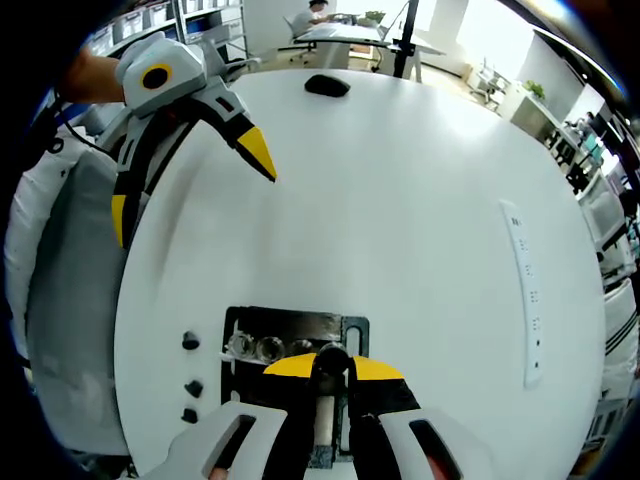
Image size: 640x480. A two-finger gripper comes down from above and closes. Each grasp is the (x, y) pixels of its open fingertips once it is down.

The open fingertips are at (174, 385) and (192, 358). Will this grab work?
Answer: No

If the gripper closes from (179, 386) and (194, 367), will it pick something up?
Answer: No

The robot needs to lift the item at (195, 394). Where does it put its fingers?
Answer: [[189, 397], [203, 377]]

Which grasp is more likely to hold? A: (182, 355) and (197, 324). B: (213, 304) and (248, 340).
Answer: A

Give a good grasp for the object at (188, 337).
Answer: [[177, 323], [206, 359]]

